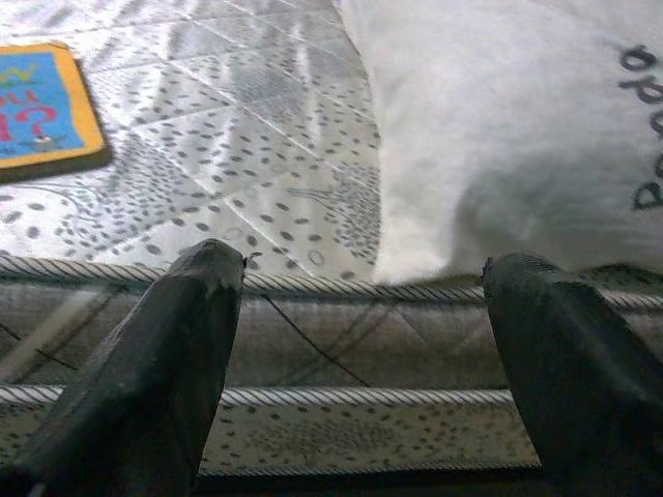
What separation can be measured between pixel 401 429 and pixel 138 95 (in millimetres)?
334

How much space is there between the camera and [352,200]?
30.0 cm

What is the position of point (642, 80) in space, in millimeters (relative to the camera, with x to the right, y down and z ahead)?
(154, -81, 212)

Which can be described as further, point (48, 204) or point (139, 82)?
point (139, 82)

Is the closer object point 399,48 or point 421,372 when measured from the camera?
point 421,372

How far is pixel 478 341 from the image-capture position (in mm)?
249

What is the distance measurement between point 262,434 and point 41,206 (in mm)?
198

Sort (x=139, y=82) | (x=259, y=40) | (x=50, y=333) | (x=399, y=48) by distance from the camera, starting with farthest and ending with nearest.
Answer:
(x=259, y=40), (x=139, y=82), (x=399, y=48), (x=50, y=333)

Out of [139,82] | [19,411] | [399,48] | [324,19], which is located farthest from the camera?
[324,19]

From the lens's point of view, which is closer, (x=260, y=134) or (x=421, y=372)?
(x=421, y=372)

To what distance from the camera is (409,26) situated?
322mm

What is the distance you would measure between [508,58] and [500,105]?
0.102 feet

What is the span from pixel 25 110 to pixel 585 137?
358 millimetres

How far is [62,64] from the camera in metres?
0.356

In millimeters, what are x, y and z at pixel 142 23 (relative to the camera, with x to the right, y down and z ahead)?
(-218, -251, 480)

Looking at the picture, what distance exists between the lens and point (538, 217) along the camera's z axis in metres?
0.226

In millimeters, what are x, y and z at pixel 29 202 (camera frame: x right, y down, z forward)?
(-174, -23, 241)

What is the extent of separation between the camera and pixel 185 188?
0.274m

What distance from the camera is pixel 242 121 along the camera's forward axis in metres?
0.352

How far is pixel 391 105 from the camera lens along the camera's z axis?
0.305 metres

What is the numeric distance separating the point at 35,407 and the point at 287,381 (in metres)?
0.142

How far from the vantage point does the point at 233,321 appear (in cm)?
9.3

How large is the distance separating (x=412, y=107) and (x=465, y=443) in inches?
9.98
